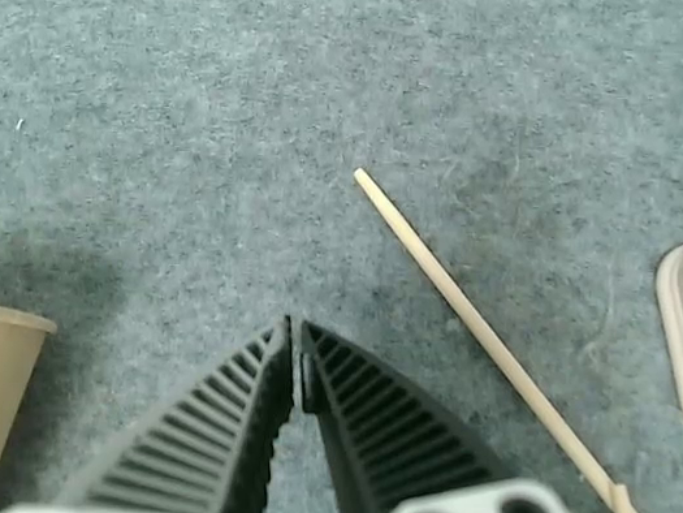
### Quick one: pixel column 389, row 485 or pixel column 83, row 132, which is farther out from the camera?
pixel column 83, row 132

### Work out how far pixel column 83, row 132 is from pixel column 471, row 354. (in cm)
14.6

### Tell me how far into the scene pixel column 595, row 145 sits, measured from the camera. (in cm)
20.3

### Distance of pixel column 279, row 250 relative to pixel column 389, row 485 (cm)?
11.5

